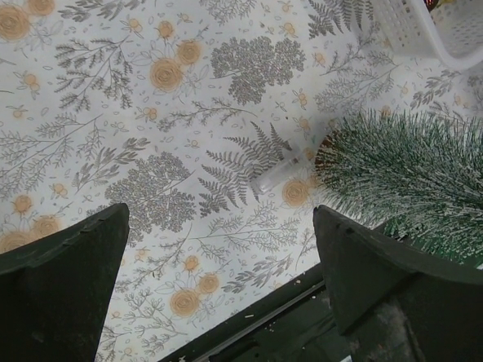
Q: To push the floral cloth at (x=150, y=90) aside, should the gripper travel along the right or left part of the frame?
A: left
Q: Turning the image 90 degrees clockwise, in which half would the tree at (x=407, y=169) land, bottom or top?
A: bottom
